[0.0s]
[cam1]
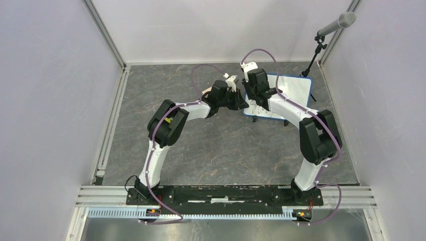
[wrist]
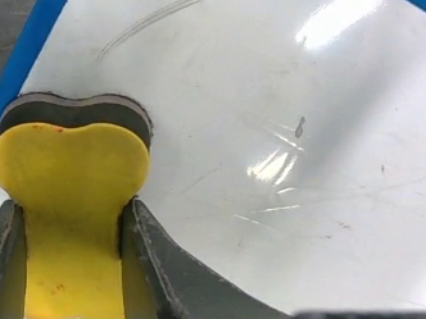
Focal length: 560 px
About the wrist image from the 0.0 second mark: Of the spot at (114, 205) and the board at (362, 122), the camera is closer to the spot at (114, 205).
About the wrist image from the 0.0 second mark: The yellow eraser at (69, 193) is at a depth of 13 centimeters.
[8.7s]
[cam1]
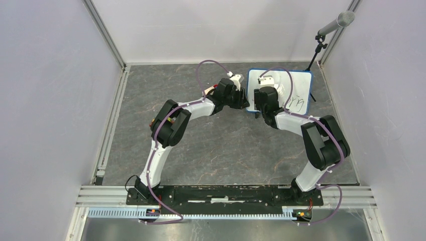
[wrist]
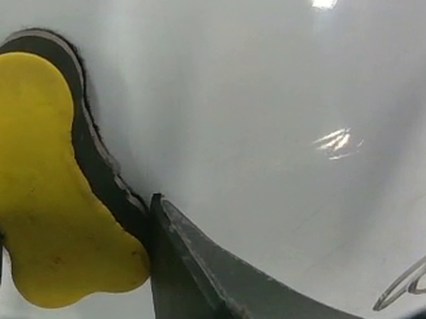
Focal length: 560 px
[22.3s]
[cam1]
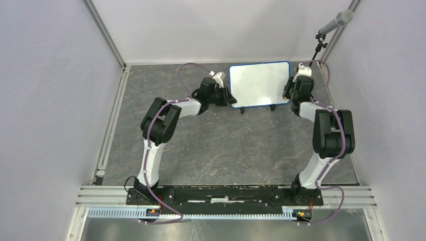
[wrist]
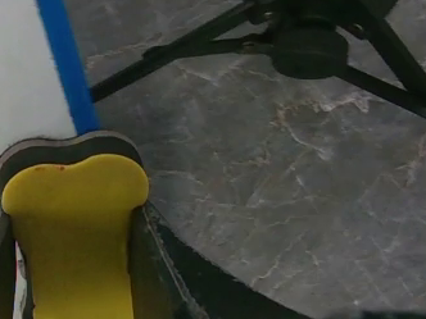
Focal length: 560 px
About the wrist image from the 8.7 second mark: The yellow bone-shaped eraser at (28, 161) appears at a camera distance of 12 centimeters.
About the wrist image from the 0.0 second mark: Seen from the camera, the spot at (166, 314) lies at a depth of 8 centimeters.
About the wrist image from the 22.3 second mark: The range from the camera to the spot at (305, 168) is 23 centimeters.
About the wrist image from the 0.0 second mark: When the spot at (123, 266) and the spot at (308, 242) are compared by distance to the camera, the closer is the spot at (123, 266).
